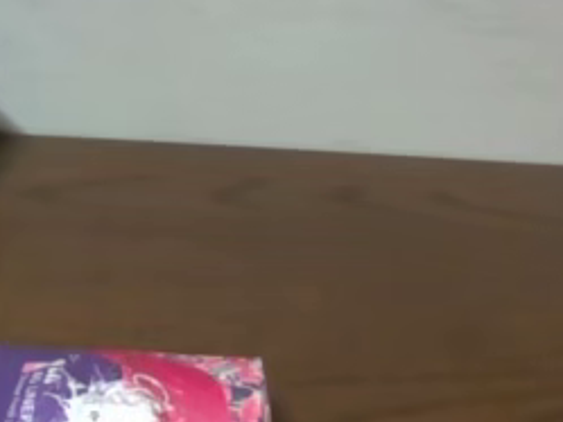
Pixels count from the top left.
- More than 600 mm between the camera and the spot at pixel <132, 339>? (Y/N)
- N
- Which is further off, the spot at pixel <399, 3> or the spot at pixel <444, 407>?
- It's the spot at pixel <399, 3>.
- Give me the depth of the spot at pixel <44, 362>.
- Approximately 272 mm.
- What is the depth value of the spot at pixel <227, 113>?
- Roughly 587 mm.
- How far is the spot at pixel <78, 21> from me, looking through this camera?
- 544 mm.
